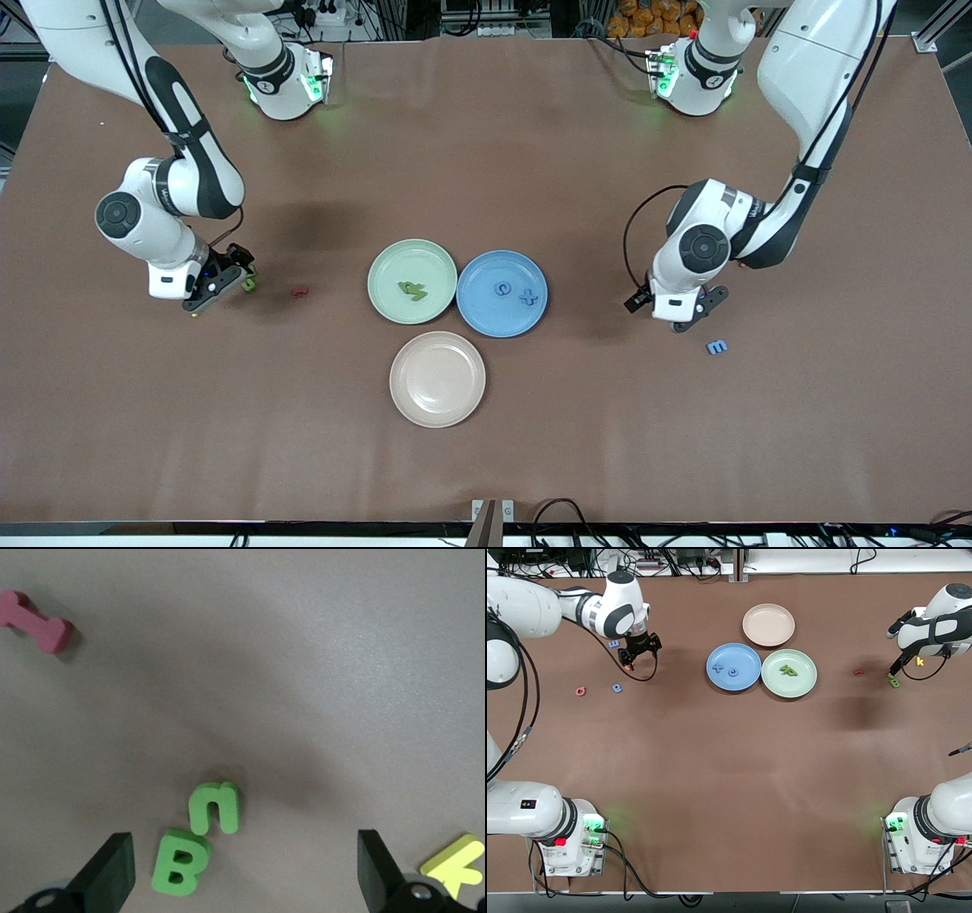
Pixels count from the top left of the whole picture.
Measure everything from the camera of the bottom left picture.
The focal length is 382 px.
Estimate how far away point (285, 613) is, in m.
0.178
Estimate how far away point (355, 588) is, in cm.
17.7
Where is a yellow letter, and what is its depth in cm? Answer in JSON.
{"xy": [454, 865], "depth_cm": 18.6}
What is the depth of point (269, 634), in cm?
17.9
